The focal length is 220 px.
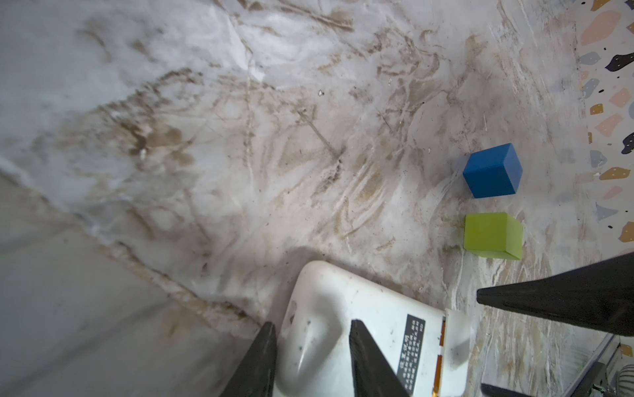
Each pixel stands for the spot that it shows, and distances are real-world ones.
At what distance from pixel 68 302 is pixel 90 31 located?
8.8 cm

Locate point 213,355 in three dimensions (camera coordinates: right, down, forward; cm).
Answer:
(-4.1, 5.7, 9.2)

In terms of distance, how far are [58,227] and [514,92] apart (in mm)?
423

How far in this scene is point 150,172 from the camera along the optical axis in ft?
0.281

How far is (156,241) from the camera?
3.34 inches

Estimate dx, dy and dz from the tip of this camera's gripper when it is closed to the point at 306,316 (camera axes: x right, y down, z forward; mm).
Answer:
(-2, -7, 2)

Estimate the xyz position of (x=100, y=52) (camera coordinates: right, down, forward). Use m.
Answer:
(-0.077, -0.053, 0.081)

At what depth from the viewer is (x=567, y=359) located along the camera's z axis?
308mm

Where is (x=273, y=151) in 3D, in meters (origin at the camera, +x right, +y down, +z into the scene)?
(-0.020, -0.027, 0.111)

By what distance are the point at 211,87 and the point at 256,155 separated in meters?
0.033

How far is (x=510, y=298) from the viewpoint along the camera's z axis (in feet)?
0.446

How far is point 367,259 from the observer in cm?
13.7

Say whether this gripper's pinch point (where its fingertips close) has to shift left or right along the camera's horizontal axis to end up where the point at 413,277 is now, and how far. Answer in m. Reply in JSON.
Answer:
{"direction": "right", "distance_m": 0.072}

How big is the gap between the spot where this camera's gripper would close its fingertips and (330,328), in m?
0.011

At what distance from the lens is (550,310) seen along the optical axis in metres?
0.135

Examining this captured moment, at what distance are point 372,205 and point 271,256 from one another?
2.85 inches

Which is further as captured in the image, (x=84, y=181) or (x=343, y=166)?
(x=343, y=166)

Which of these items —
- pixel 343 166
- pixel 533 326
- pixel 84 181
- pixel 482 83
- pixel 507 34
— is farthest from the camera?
pixel 507 34

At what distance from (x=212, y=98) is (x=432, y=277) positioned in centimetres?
17.9

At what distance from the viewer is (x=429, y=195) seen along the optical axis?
6.87 inches

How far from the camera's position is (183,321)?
0.286 ft

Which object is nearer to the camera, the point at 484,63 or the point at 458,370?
the point at 458,370

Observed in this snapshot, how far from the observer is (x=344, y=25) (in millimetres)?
142

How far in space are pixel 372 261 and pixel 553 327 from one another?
1.093 ft

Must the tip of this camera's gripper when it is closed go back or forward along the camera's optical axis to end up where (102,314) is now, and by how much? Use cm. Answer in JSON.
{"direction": "back", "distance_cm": 1.8}

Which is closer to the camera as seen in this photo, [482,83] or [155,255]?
[155,255]

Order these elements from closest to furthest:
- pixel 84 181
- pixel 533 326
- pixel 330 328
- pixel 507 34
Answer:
pixel 84 181 → pixel 330 328 → pixel 533 326 → pixel 507 34
